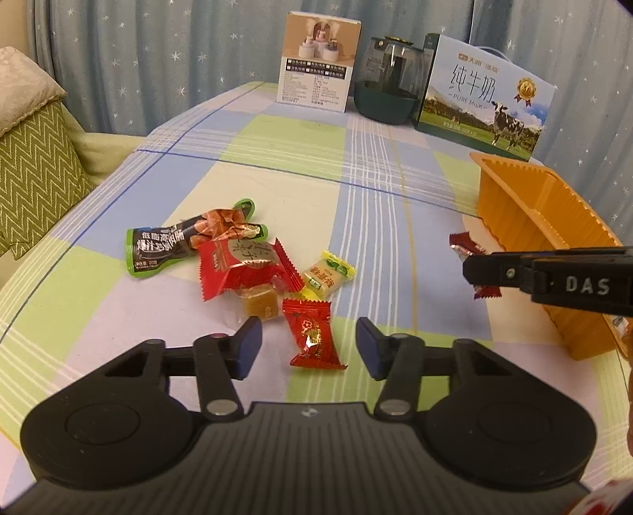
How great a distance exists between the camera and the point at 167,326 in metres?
0.174

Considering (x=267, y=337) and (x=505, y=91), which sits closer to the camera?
(x=267, y=337)

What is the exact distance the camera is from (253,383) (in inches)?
6.19

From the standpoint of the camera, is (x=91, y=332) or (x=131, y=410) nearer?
(x=131, y=410)

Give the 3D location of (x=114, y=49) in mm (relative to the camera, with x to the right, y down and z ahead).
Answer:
(-641, -664, 640)

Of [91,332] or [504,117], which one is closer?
[91,332]

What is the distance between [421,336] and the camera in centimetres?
19.4

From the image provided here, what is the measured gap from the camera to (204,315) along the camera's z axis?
0.606ft

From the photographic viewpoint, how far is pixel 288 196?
0.965ft

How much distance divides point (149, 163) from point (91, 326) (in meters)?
0.225

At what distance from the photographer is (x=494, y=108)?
44.2 cm

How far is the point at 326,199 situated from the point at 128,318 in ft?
0.699

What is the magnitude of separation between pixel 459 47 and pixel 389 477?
1.931 ft

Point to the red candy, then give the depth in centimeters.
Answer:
(313, 333), 16.6 centimeters

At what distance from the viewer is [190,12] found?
21.98 inches

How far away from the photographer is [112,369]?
0.226ft

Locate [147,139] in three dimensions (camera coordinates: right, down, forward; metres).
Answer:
(-0.231, -0.159, 0.356)

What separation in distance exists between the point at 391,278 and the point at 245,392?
14.2 cm
